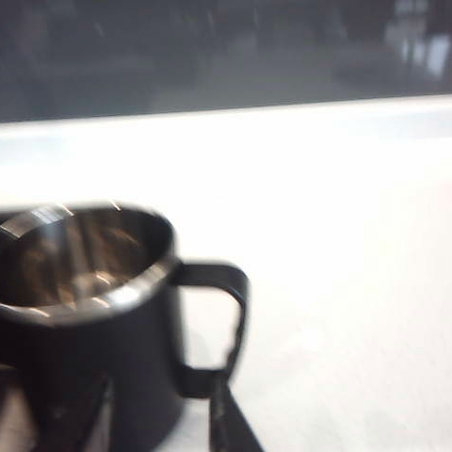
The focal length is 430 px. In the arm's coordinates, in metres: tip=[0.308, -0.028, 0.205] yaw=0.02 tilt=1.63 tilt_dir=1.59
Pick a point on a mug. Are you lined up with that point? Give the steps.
Mug: pixel (85, 311)
Where the gripper would land if it went straight down: below the picture
Error right in the picture ≈ -0.037 m
Error up in the picture ≈ 0.057 m
Picture right, in the arm's axes = (cos(yaw), sin(yaw)) = (cos(0.02), sin(0.02)) = (1.000, 0.020)
Picture up, in the arm's axes = (-sin(yaw), cos(yaw)) = (-0.020, 1.000)
Move = error right × picture right + error up × picture up = -0.037 × (1.000, 0.020) + 0.057 × (-0.020, 1.000) = (-0.038, 0.056) m
Goal = tip + move = (0.308, -0.028) + (-0.038, 0.056) = (0.270, 0.028) m
Length of the move = √((-0.038)² + 0.056²) = 0.068 m
Lined up (within 0.02 m)? 0.068 ≥ 0.02, so no
